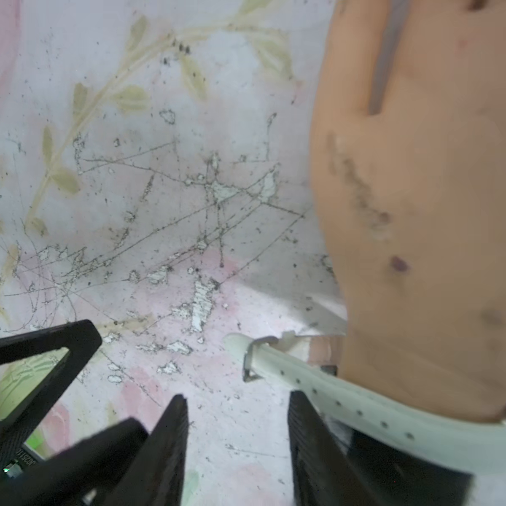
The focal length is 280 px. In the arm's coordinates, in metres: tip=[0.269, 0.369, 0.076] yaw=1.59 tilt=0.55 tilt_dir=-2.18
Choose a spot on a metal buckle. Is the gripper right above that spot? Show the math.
Metal buckle: at (248, 355)
Going straight down, the gripper lands at: (260, 374)
Offset right in the image: about -0.006 m
Offset up in the image: about 0.006 m
Image right, in the arm's axes = (cos(yaw), sin(yaw)) = (cos(1.59), sin(1.59)) = (-0.019, 1.000)
Image up, in the arm's axes = (-sin(yaw), cos(yaw)) = (-1.000, -0.019)
Move = offset right * image right + offset up * image up = -0.006 * (-0.019, 1.000) + 0.006 * (-1.000, -0.019) = (-0.006, -0.006) m
Goal = tip + move = (0.269, 0.369) + (-0.006, -0.006) = (0.263, 0.363) m
Length of the move = sqrt((-0.006)^2 + (-0.006)^2) = 0.008 m
Lined up (within 0.02 m)? 0.008 < 0.02, so yes
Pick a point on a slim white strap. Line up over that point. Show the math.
Slim white strap: at (467, 447)
Going straight down, the gripper lands at: (260, 374)
Offset right in the image: about 0.065 m
Offset up in the image: about 0.001 m
Image right, in the arm's axes = (cos(yaw), sin(yaw)) = (cos(1.59), sin(1.59)) = (-0.019, 1.000)
Image up, in the arm's axes = (-sin(yaw), cos(yaw)) = (-1.000, -0.019)
Move = offset right * image right + offset up * image up = 0.065 * (-0.019, 1.000) + 0.001 * (-1.000, -0.019) = (-0.002, 0.065) m
Goal = tip + move = (0.269, 0.369) + (-0.002, 0.065) = (0.267, 0.434) m
Length of the move = sqrt((-0.002)^2 + 0.065^2) = 0.065 m
Already lined up (within 0.02 m)? 0.065 >= 0.02, so no
